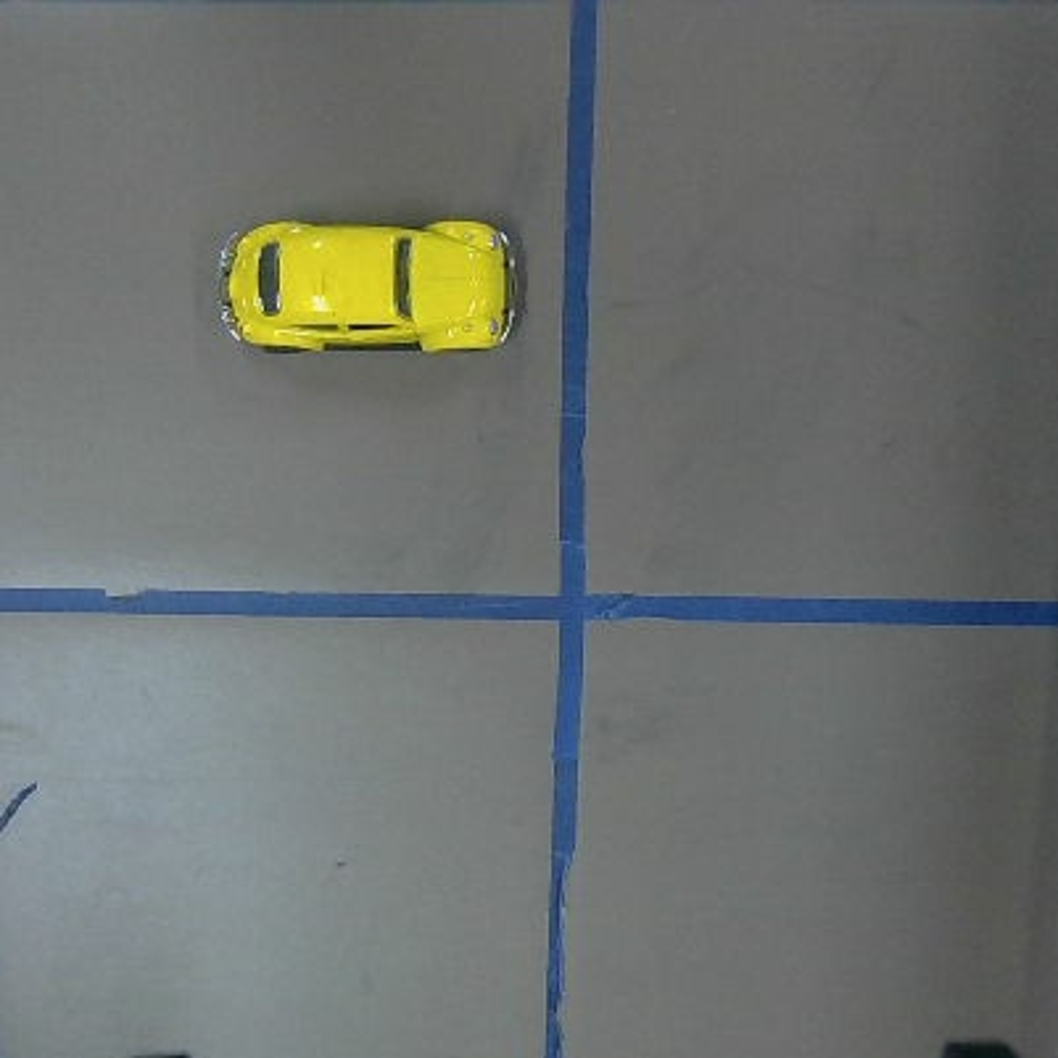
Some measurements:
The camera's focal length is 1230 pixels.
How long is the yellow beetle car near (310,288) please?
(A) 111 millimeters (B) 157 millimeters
(A)
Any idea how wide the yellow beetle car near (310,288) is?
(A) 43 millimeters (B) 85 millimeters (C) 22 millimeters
(A)
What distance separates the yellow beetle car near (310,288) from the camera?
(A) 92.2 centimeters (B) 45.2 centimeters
(B)
